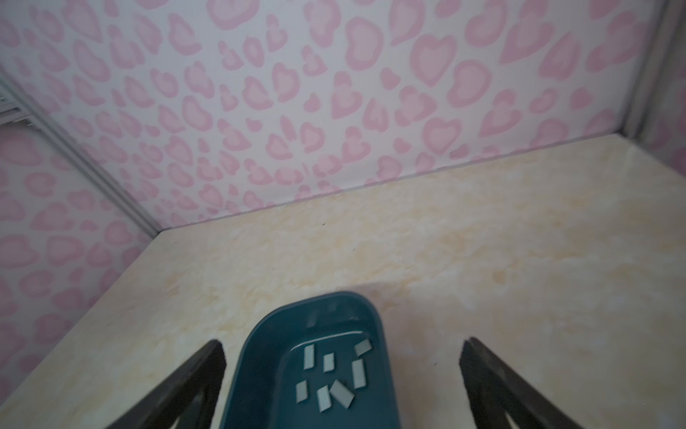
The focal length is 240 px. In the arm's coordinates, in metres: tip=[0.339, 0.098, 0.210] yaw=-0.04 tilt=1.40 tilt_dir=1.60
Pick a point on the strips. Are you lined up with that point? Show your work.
Strips: pixel (341, 395)
Going straight down, the gripper lands: below the image
Error right in the image ~ -0.070 m
Error up in the image ~ 0.051 m
Image right, in the arm's axes = (cos(yaw), sin(yaw)) = (cos(-0.04), sin(-0.04)) = (0.999, -0.040)
Image up, in the arm's axes = (-sin(yaw), cos(yaw)) = (0.040, 0.999)
Move = error right * image right + error up * image up = -0.070 * (0.999, -0.040) + 0.051 * (0.040, 0.999) = (-0.068, 0.054) m
Target = tip + move = (0.339, 0.098) + (-0.068, 0.054) = (0.271, 0.152) m
Length of the move = sqrt((-0.068)**2 + 0.054**2) = 0.087 m
Lined up (within 0.02 m)? 0.087 >= 0.02, so no
